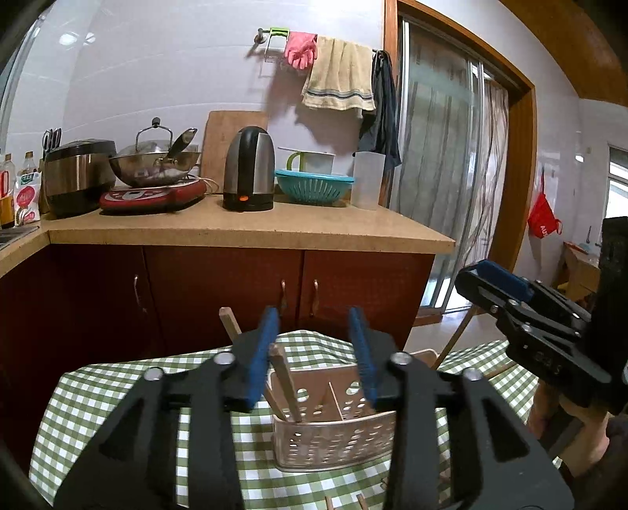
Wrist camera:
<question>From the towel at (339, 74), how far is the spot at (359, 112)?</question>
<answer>19.4 centimeters</answer>
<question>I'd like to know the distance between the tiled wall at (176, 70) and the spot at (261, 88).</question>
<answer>42.0 centimeters</answer>
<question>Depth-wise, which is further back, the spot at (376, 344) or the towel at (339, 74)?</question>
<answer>The towel at (339, 74)</answer>
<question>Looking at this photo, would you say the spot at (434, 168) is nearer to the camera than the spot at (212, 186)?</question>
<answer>No</answer>
